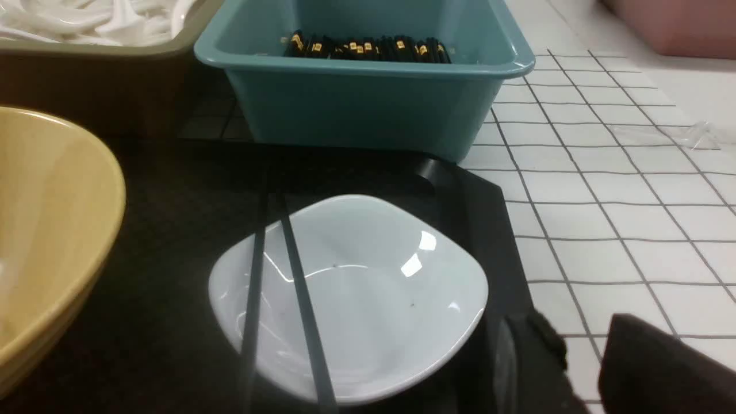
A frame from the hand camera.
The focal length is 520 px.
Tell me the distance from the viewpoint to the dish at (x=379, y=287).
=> Approx. 29.9 cm
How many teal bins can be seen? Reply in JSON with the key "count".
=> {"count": 1}
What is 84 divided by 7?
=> 12
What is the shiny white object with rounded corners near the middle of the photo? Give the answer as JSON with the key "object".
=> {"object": "bowl"}
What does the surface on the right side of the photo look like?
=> It is a white surface marked with a grid of dark lines.
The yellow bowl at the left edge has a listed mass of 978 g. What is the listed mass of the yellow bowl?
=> 978 g
